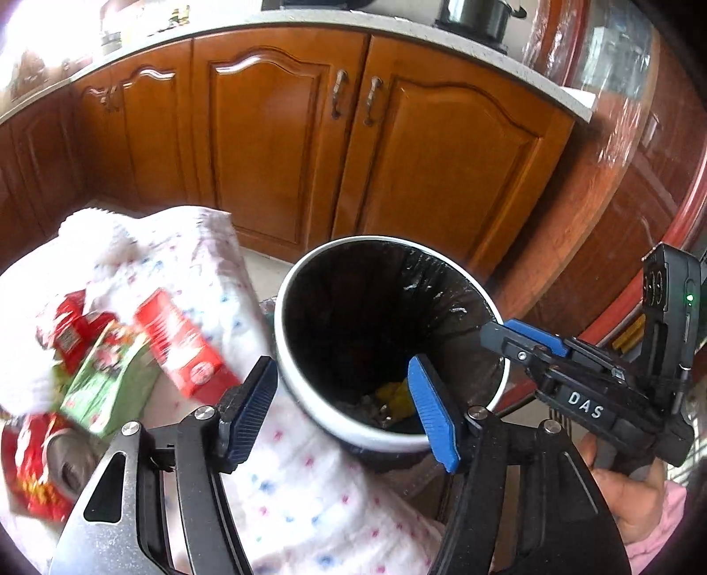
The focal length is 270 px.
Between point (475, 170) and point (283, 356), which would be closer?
point (283, 356)

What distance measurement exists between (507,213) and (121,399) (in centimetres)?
69.2

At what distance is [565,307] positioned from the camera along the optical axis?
1.280ft

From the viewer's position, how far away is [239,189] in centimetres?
69.7

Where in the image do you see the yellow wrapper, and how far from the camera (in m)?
(393, 398), 0.295 m

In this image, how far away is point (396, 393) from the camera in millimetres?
300

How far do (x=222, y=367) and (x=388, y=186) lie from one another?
551mm

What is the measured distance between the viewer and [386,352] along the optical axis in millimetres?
331

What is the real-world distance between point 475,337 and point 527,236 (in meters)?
0.531

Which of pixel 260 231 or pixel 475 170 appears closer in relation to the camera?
pixel 475 170

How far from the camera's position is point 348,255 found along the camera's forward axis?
26.3cm

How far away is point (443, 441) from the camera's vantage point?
0.232 feet

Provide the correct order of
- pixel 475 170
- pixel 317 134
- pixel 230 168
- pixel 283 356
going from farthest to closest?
1. pixel 230 168
2. pixel 317 134
3. pixel 475 170
4. pixel 283 356

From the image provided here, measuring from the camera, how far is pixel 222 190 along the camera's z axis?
28.15 inches

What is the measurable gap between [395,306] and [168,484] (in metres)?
0.278

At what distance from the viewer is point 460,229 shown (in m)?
0.595

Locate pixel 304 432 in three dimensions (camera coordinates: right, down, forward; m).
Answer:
(-0.023, 0.092, 0.161)

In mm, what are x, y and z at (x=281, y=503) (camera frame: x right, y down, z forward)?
(-36, 129, 126)

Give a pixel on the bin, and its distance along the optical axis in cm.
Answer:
[283, 309], 19.0 cm
